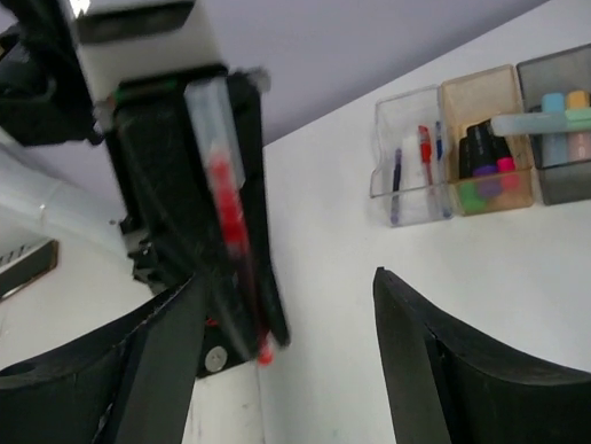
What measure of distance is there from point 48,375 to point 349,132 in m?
0.625

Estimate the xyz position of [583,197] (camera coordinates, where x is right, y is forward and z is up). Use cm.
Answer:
(28.2, 43.2, 2.4)

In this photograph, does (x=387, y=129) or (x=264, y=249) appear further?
(x=387, y=129)

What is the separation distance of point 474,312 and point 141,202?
1.104 feet

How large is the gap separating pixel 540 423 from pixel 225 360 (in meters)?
0.507

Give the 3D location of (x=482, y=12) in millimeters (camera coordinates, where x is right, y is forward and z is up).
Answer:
(273, 649, 306)

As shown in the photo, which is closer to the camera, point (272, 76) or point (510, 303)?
point (510, 303)

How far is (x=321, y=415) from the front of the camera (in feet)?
1.444

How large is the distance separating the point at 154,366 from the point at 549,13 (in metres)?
0.712

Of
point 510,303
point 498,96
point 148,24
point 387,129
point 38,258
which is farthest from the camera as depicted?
point 38,258

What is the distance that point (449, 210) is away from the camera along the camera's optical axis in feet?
1.598

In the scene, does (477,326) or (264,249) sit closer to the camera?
(264,249)

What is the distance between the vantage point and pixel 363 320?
1.566 feet

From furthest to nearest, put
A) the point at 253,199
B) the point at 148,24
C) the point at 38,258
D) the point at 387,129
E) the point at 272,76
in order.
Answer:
1. the point at 38,258
2. the point at 272,76
3. the point at 387,129
4. the point at 253,199
5. the point at 148,24

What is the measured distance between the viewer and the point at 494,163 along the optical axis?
47.7 cm

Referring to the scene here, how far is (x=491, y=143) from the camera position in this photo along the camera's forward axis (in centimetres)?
49.9

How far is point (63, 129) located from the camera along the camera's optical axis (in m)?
0.291

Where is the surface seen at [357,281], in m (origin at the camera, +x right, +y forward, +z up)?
(0.070, 0.508, -0.067)

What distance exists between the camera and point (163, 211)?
7.80 inches

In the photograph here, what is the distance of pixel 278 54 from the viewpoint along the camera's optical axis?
0.656 m

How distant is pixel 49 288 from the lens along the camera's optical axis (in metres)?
0.805

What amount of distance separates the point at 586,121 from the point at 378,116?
0.744 feet

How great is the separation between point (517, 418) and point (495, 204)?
45.5 cm
